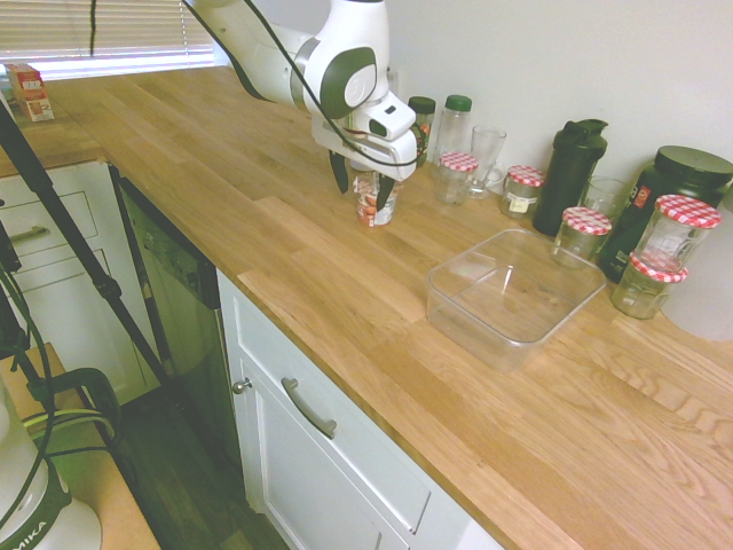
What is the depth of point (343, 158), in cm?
78.9
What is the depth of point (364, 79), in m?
0.566
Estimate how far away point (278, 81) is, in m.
0.562
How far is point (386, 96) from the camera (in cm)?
65.8
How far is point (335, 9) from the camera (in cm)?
54.8
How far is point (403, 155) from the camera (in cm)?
67.2
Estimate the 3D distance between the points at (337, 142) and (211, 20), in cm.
29.4
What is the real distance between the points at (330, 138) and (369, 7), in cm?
23.5
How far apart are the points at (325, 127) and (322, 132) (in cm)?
1.5
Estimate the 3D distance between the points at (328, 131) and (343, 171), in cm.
8.3
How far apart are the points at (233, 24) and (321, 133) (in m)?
0.266
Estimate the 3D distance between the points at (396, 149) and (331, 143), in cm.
14.6
